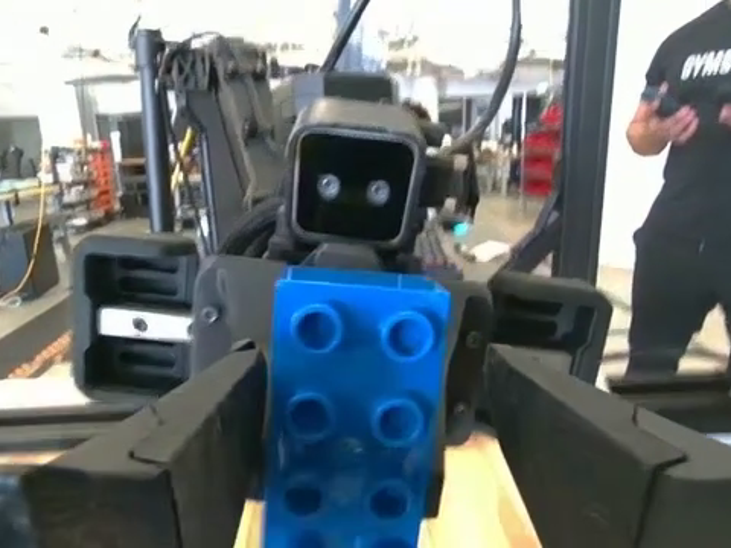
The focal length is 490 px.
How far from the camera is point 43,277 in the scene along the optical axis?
3.762 metres

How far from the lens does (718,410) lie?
0.565 m

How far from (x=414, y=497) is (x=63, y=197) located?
5211 millimetres

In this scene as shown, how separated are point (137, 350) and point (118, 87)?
5.189 m

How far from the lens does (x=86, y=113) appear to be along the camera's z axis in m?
4.401

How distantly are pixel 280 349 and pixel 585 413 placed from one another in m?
0.051

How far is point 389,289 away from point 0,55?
210.27 inches

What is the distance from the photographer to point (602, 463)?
0.068m

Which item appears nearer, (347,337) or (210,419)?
(210,419)

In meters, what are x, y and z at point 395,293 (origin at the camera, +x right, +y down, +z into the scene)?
(0.005, 0.003, 0.090)

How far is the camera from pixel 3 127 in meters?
4.083

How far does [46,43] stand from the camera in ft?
13.585

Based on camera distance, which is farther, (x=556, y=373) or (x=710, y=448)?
(x=556, y=373)

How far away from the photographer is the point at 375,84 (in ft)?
0.772

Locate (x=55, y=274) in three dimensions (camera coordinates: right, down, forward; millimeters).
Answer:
(-2587, 7, 3932)

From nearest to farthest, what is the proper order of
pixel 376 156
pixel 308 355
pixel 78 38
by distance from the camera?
pixel 308 355 → pixel 376 156 → pixel 78 38

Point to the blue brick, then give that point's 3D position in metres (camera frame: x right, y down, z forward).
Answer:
(352, 404), at (-0.003, 0.024, 0.092)

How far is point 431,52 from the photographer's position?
14.556 feet
